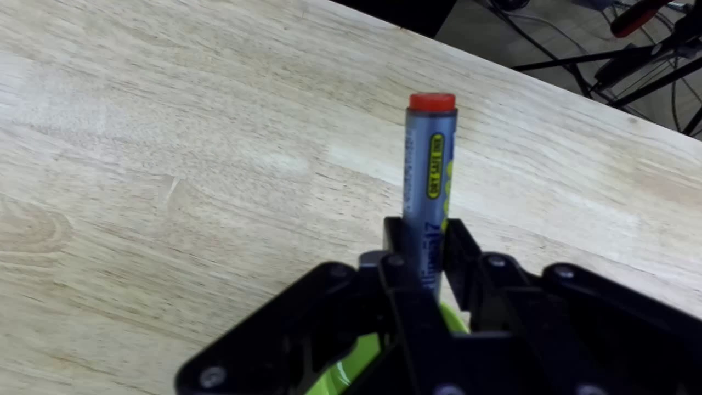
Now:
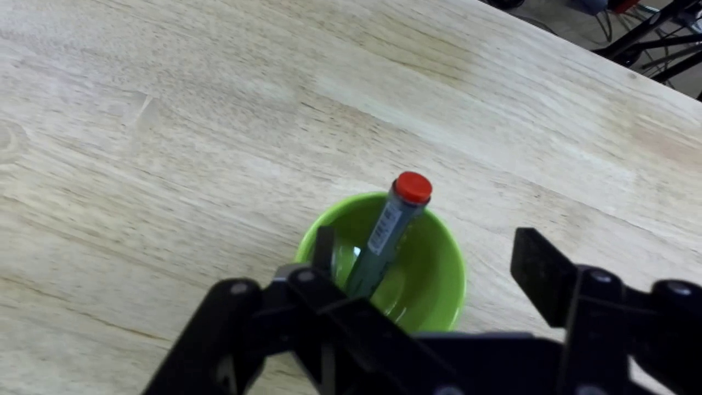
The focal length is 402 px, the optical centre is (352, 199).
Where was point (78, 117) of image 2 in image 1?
[113, 203]
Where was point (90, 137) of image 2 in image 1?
[125, 222]
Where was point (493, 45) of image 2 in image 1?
[496, 101]
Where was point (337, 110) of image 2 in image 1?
[349, 177]
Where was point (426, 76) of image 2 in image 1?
hidden
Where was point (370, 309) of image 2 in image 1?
on the gripper
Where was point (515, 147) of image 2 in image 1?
[520, 201]
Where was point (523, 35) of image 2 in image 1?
[524, 88]
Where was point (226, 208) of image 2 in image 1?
[252, 279]
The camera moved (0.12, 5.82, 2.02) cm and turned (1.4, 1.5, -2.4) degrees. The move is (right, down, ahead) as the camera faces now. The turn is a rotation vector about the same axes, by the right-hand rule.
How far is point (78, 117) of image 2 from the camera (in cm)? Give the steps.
Match in image 1: (113, 203)
Lens distortion: small
Corrected for the turn = (113, 203) rotated by (-1.4, -1.5, 2.4) degrees = (98, 203)
Disparity in y = 203 - 117 = 86 px
Pixels from centre = 203 - 199 = 4 px
Depth = (focal length · move down - pixels from centre · move ahead) / disparity = (402 · 5.82 - 4 · 2.02) / 86 = (2339.64 - 8.08) / 86 = 2331.56 / 86 = 27.1 cm
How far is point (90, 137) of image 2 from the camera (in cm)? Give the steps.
Match in image 1: (125, 222)
Lens distortion: small
Corrected for the turn = (125, 222) rotated by (-1.4, -1.5, 2.4) degrees = (110, 222)
Disparity in y = 222 - 137 = 85 px
Pixels from centre = 222 - 199 = 23 px
Depth = (focal length · move down - pixels from centre · move ahead) / disparity = (402 · 5.82 - 23 · 2.02) / 85 = (2339.64 - 46.46) / 85 = 2293.18 / 85 = 27.0 cm
